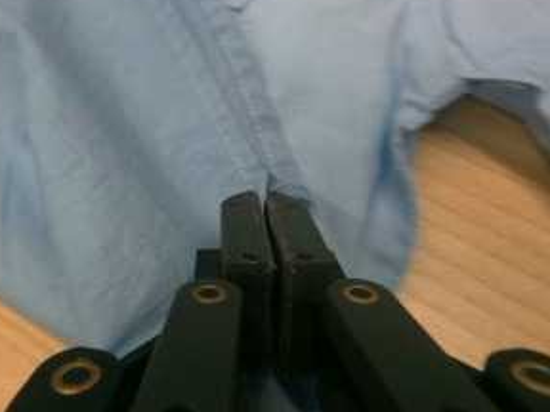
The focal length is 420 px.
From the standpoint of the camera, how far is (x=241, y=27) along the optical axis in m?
0.13

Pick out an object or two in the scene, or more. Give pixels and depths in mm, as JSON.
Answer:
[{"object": "stitched hem", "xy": [230, 77], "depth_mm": 124}]

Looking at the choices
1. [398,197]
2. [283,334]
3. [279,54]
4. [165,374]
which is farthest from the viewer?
[279,54]

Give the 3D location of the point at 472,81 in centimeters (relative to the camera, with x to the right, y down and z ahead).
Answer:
(5.2, -3.3, 11.6)

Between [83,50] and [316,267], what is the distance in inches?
4.15

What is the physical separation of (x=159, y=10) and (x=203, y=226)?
80mm

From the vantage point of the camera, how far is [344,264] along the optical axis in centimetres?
9.9

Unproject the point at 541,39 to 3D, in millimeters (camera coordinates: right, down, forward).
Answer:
(74, -47, 126)

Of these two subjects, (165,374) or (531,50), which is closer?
(165,374)

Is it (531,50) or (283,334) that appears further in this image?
(531,50)

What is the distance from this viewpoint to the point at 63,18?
13.3 cm

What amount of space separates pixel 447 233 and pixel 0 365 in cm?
12.7

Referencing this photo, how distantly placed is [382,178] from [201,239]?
48mm

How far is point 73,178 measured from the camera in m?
0.11

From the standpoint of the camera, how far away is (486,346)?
4.39 inches

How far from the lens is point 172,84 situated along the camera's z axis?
12.1 cm

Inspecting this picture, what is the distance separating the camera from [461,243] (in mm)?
120

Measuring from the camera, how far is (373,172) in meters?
0.11
